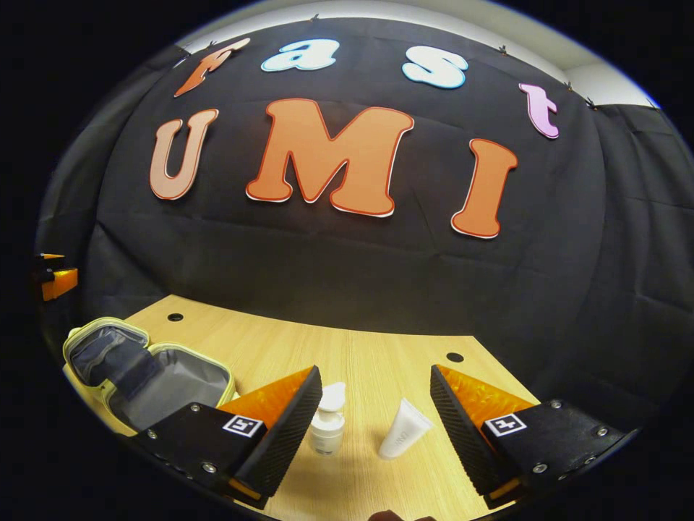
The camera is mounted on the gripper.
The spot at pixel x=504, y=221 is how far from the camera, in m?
About 0.508m.

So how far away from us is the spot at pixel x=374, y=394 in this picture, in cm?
About 40.6cm.

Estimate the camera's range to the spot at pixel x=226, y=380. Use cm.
About 31.7cm.

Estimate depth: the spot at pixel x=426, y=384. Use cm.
About 44.7cm.

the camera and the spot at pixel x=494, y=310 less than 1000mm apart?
Yep.

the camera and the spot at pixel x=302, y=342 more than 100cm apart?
Nope.

